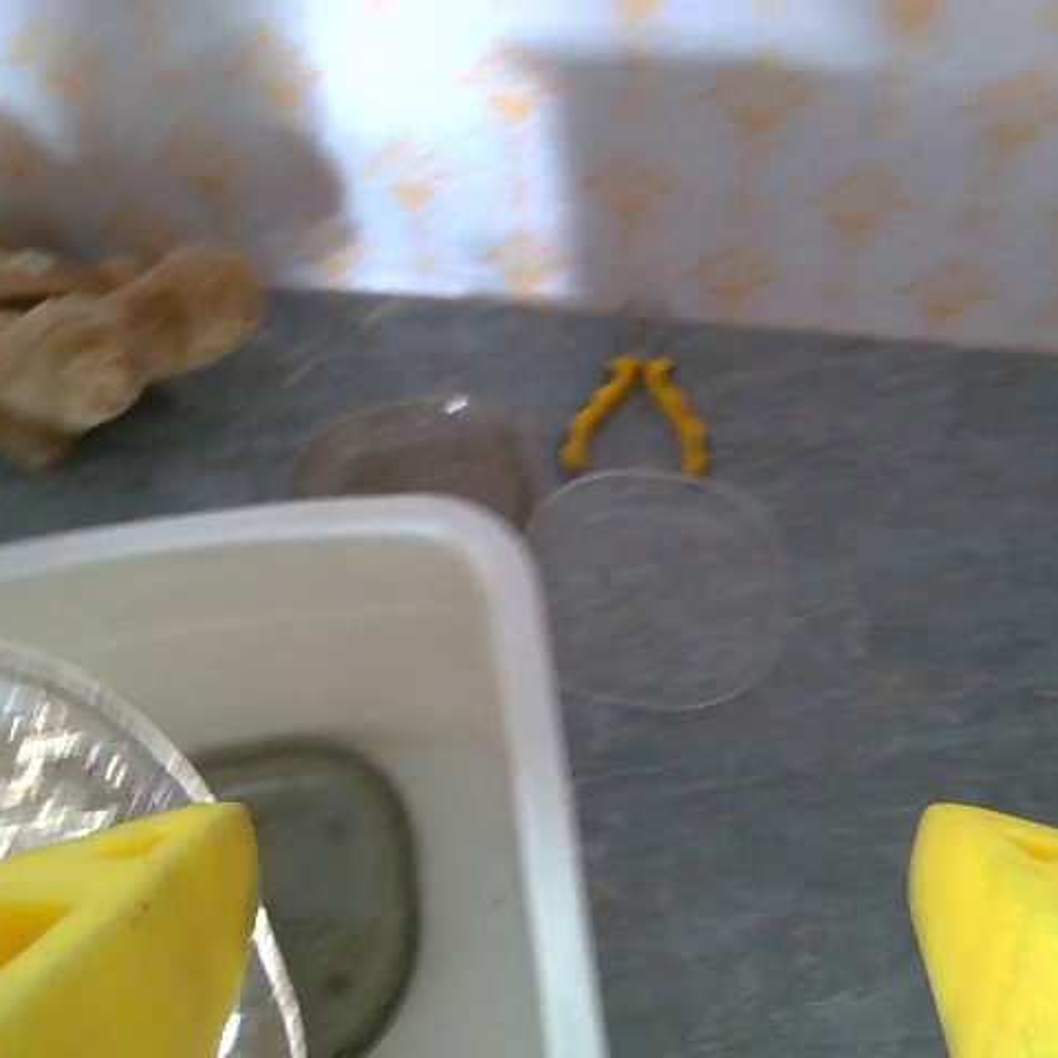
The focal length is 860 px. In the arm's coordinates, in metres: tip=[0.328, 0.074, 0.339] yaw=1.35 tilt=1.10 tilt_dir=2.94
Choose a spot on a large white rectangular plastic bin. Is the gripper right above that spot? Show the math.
Large white rectangular plastic bin: pixel (378, 627)
Spot straight below the gripper: (607, 1022)
Error right in the picture ≈ -0.092 m
Error up in the picture ≈ 0.149 m
Picture right, in the arm's axes = (cos(yaw), sin(yaw)) = (cos(1.35), sin(1.35)) = (0.219, 0.976)
Picture up, in the arm's axes = (-sin(yaw), cos(yaw)) = (-0.976, 0.219)
Move = error right * picture right + error up * picture up = -0.092 * (0.219, 0.976) + 0.149 * (-0.976, 0.219) = (-0.166, -0.057) m
New position = tip + move = (0.328, 0.074) + (-0.166, -0.057) = (0.162, 0.017) m
Length of the move = sqrt((-0.166)^2 + (-0.057)^2) = 0.176 m
Lined up (within 0.02 m)? 0.176 >= 0.02, so no
